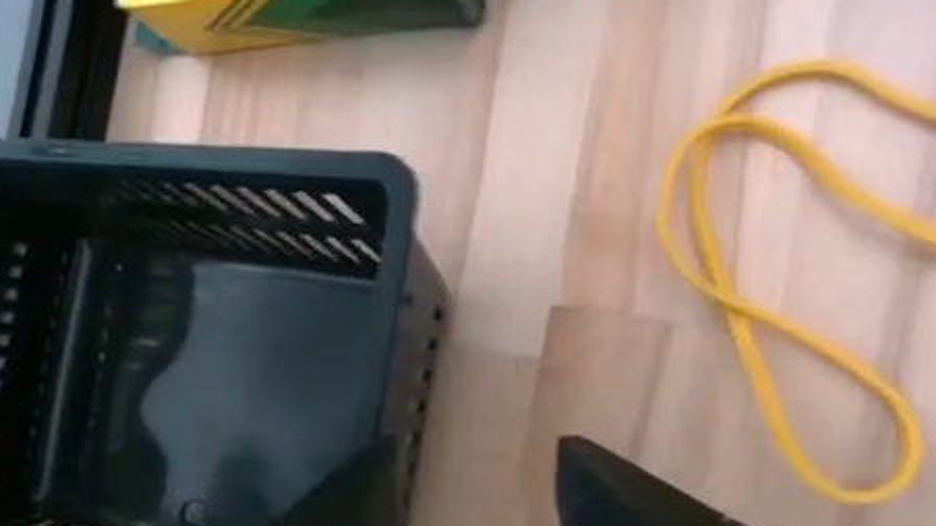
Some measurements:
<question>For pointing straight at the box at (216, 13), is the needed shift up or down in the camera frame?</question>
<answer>up</answer>
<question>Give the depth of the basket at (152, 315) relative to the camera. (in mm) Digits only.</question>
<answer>207</answer>
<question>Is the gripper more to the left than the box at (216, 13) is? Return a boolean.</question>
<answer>false</answer>
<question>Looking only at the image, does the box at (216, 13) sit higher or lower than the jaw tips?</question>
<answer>higher</answer>
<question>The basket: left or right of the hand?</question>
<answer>left</answer>
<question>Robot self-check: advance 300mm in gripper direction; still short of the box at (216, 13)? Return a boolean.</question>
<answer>false</answer>
